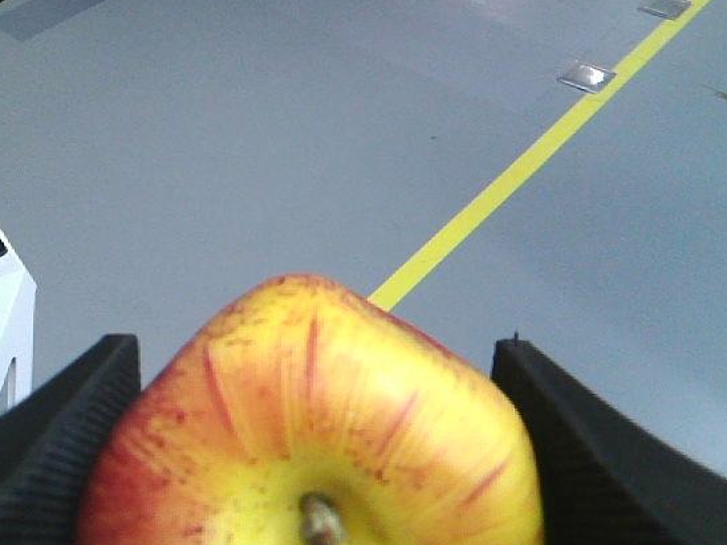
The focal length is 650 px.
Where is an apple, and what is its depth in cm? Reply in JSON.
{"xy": [311, 427], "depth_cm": 8.9}
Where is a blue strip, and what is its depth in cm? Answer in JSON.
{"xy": [39, 15], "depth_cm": 241.8}
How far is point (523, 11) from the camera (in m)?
2.098
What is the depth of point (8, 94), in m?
2.096
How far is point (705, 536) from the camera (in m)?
0.063
